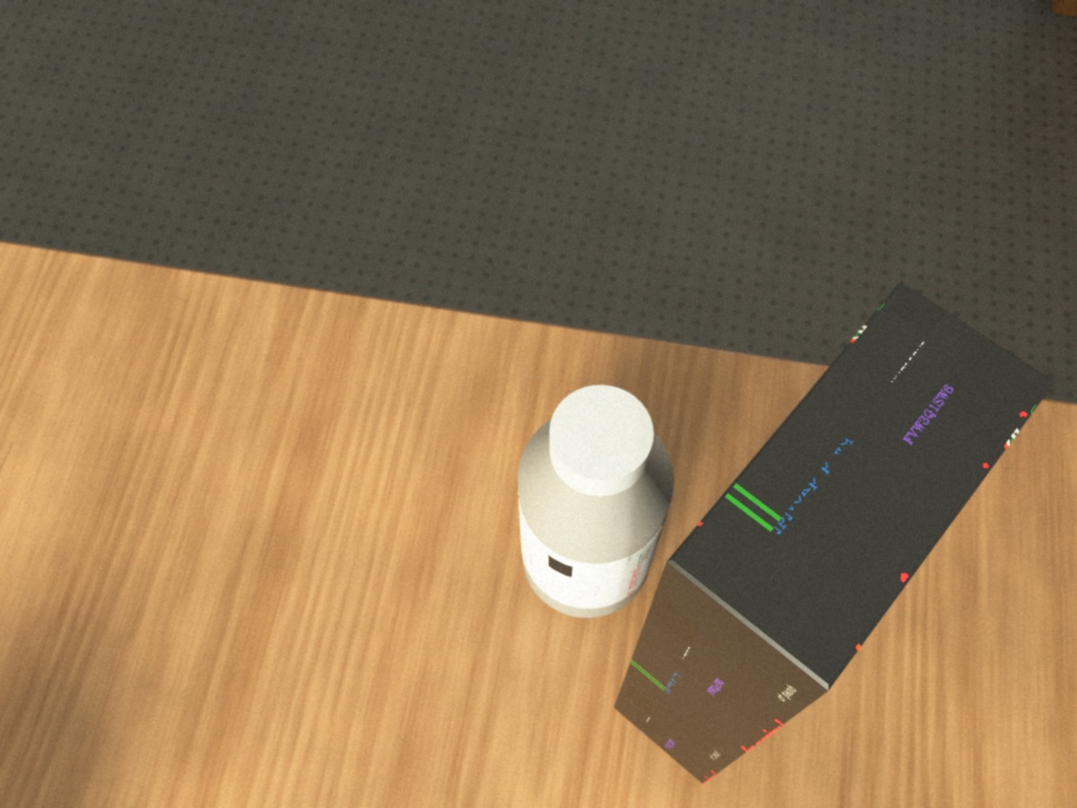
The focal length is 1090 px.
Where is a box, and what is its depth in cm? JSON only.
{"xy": [822, 531], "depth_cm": 23.2}
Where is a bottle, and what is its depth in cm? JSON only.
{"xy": [592, 502], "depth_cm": 32.6}
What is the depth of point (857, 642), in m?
0.222
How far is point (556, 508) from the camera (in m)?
0.334
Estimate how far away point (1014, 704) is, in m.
0.403
